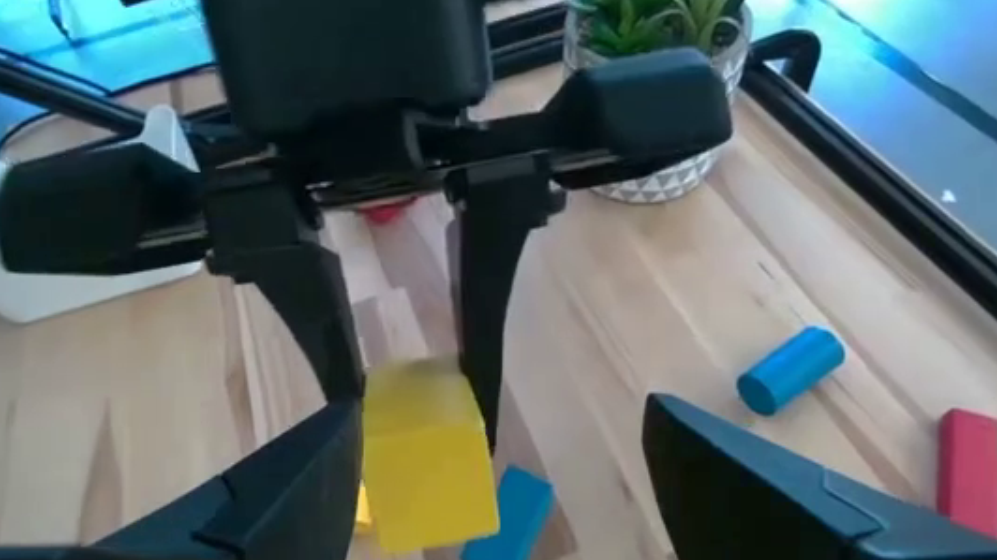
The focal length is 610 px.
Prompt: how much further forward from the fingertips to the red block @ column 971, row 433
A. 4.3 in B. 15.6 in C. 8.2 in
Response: C

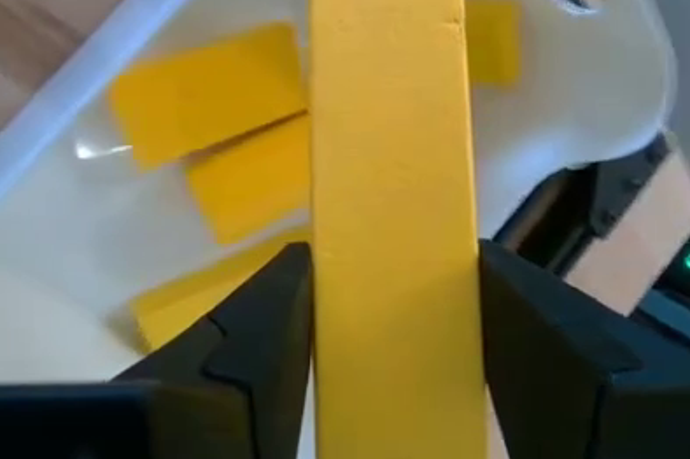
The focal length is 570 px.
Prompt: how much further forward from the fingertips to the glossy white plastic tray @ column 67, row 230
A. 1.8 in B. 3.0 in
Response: B

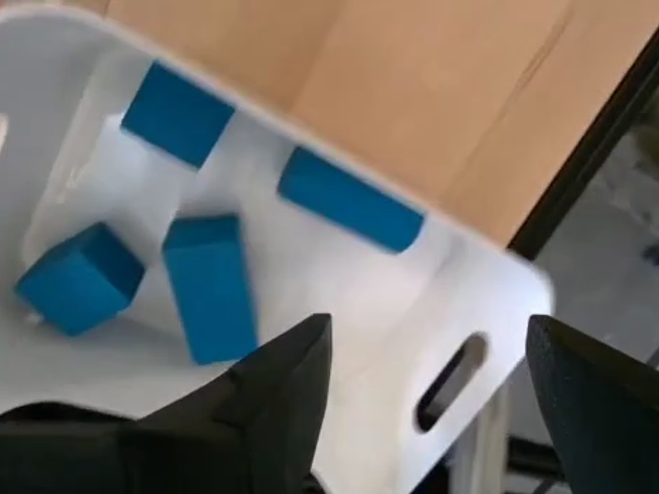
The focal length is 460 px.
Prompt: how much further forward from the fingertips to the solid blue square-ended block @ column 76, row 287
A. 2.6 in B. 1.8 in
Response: A

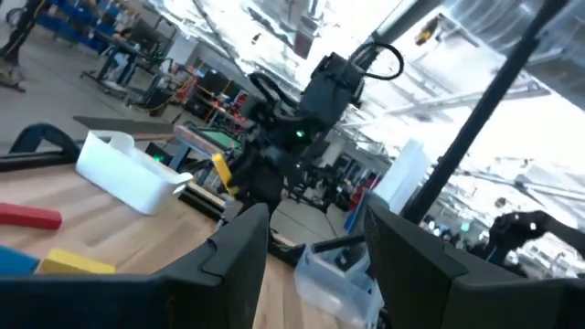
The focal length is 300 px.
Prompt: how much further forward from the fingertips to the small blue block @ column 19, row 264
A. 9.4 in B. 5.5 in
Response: B

